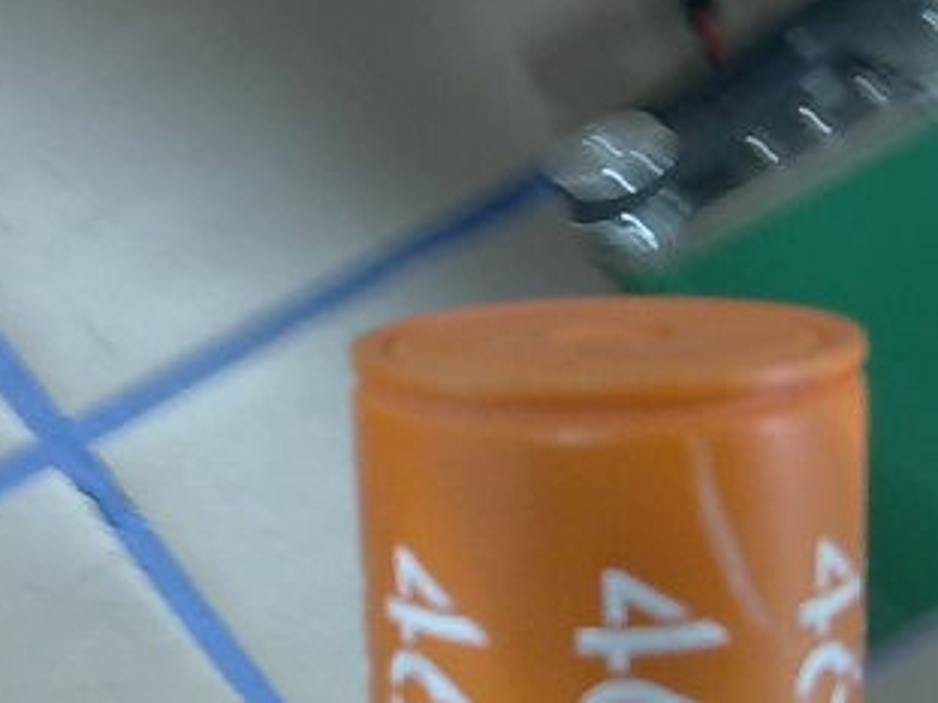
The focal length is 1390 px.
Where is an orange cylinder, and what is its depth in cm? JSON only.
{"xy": [616, 635], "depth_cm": 11.0}
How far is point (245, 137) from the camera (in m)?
0.358
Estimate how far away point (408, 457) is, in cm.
11.6
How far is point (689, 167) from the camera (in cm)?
32.9
